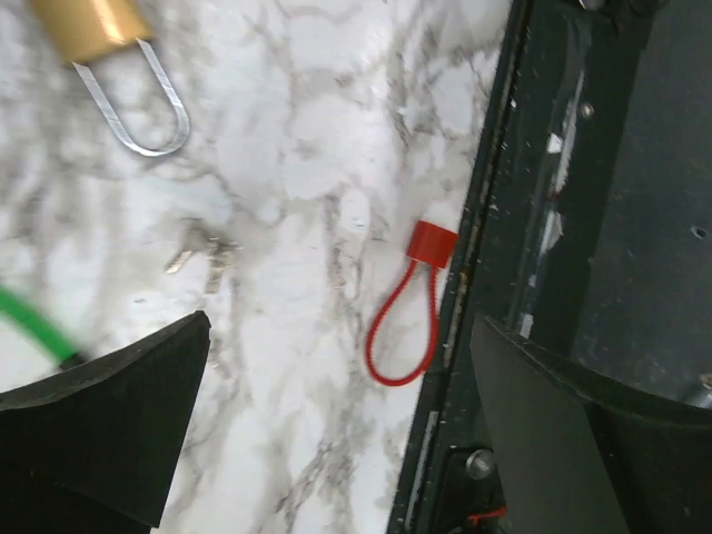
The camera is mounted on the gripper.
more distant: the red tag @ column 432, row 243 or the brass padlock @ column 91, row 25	the red tag
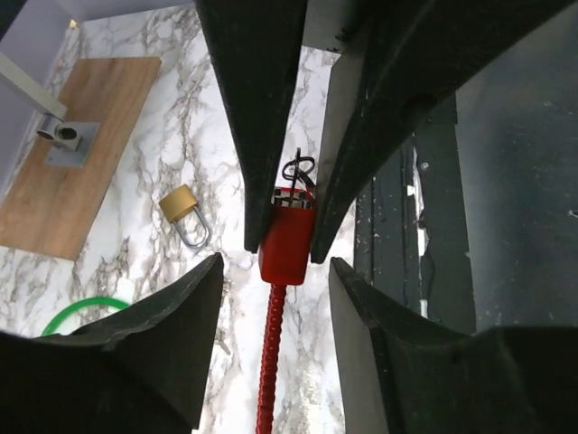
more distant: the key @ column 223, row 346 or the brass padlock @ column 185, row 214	the brass padlock
